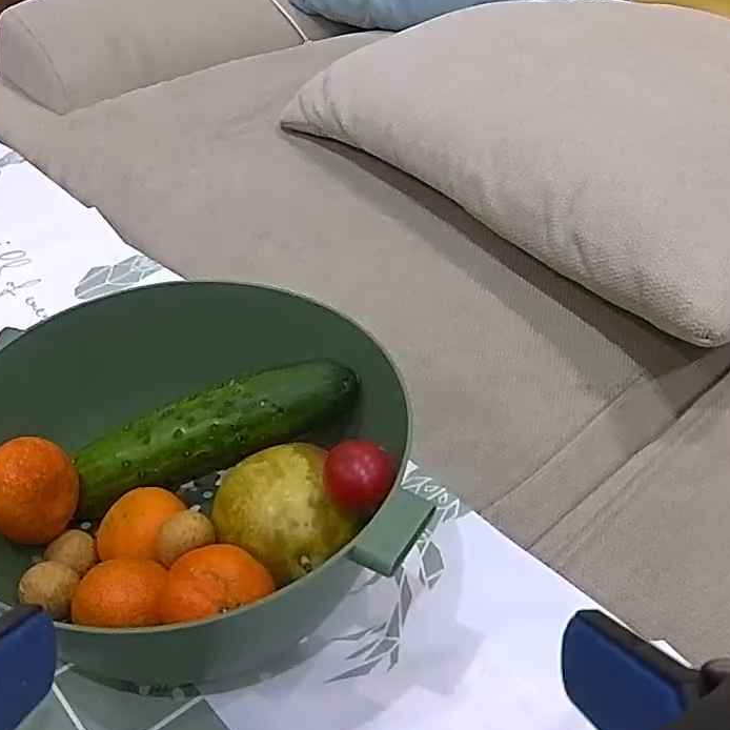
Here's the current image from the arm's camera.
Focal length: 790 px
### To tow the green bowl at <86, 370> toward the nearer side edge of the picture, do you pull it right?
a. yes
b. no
b

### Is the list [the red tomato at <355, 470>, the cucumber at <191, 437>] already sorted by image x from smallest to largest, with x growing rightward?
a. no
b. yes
a

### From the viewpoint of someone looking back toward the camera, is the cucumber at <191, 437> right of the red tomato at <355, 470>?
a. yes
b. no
a

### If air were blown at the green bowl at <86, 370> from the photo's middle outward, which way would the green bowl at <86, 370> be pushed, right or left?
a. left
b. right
a

